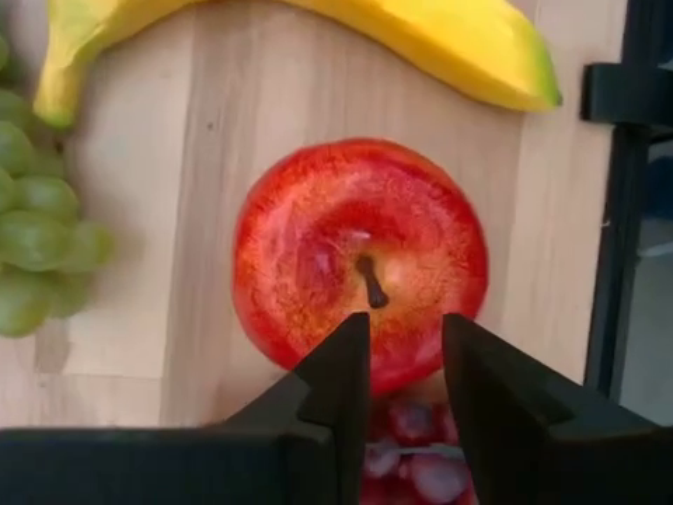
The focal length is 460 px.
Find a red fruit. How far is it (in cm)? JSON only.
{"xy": [410, 415], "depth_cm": 16.3}
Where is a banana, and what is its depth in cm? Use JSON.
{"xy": [468, 39], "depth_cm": 16.3}
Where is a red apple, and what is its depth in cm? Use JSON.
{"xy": [361, 233], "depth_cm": 12.9}
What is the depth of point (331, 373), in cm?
7.3
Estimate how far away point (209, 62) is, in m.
0.177
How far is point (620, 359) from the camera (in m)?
0.211
